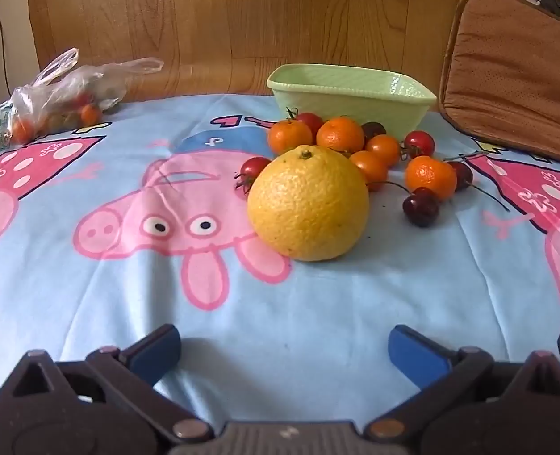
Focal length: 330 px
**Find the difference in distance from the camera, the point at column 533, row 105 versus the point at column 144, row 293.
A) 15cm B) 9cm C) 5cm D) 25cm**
D

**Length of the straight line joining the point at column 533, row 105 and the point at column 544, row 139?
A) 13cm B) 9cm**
B

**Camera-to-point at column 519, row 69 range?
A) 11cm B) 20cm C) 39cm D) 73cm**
C

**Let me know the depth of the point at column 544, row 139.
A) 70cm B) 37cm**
B

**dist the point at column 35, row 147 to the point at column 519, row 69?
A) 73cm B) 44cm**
A

